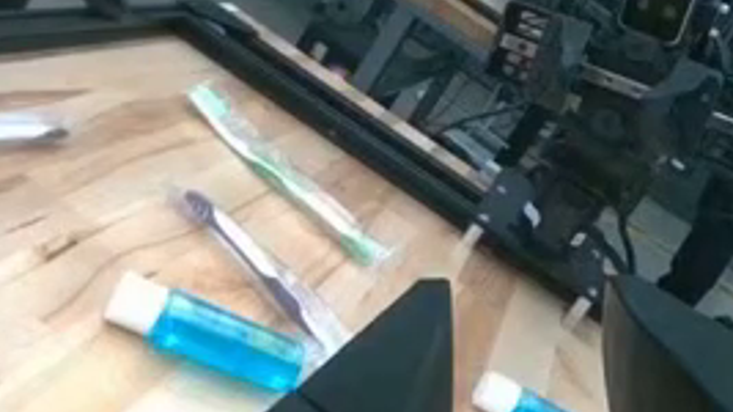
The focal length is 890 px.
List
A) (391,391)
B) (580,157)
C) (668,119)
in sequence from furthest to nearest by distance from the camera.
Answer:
(580,157)
(668,119)
(391,391)

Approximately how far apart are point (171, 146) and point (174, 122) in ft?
0.12

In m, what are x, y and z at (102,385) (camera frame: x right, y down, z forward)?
(-0.104, 0.071, 0.372)

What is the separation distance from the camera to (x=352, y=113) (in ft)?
2.62

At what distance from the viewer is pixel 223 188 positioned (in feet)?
1.91

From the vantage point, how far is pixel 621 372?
9.5cm

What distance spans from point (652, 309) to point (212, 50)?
0.72 m

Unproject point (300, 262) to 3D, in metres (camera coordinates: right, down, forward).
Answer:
(-0.038, 0.034, 0.552)

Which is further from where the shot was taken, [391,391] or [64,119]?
[64,119]

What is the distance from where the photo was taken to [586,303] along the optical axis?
71.8 centimetres

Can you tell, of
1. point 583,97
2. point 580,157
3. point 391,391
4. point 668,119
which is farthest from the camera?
point 580,157

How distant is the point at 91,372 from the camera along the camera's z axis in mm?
375

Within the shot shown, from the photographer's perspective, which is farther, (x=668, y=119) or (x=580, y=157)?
(x=580, y=157)

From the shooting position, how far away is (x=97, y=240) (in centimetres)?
45.5

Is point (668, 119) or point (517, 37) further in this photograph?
point (517, 37)

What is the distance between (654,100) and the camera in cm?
52.1

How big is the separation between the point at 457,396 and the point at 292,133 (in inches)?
11.68

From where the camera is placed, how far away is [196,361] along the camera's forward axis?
1.356 feet

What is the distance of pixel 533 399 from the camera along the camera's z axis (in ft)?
1.69

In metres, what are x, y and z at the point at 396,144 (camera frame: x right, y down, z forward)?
(0.029, -0.056, 0.798)

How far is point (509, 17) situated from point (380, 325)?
52.5cm

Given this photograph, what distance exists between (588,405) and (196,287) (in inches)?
11.12

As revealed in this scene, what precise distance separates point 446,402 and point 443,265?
22.91 inches
